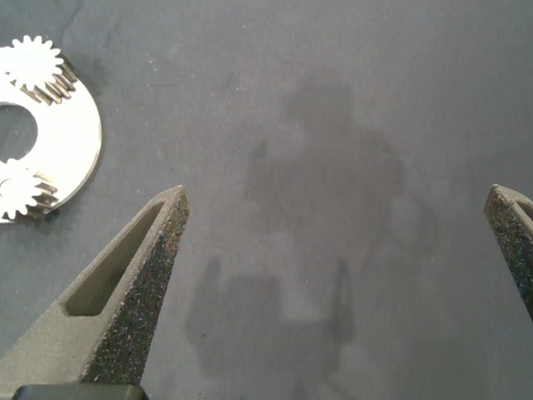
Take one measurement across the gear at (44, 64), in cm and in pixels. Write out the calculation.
Physical size ≈ 4.0 cm
Edges: (25, 92), (56, 48)
Size in pixels = √((56 − 25)² + (92 − 48)²) = 54 px
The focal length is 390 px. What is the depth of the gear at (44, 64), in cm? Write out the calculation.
Distance = focal length × physical size / size in pixels = 390 × 4.0 / 54 = 28.9 cm
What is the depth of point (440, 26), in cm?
36.6
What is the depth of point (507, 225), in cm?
11.2
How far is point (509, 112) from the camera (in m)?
0.363
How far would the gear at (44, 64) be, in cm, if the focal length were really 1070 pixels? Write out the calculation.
Distance = focal length × physical size / size in pixels = 1070 × 4.0 / 54 = 79.3 cm
